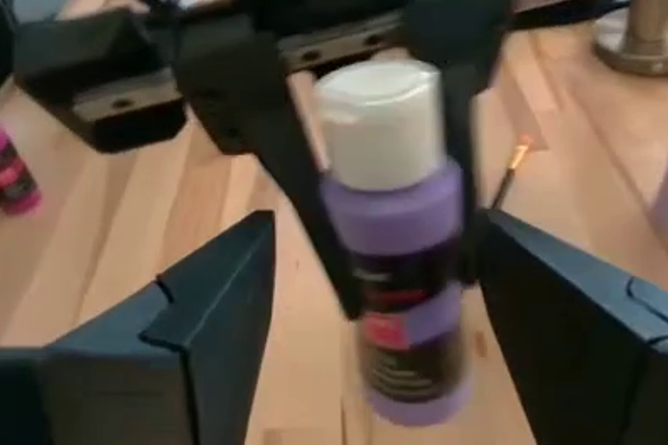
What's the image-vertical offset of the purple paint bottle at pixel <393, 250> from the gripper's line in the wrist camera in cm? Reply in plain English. You need 0.9 centimeters down.
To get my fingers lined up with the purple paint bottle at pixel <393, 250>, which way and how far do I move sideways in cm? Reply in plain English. Approximately 0.2 centimeters right.
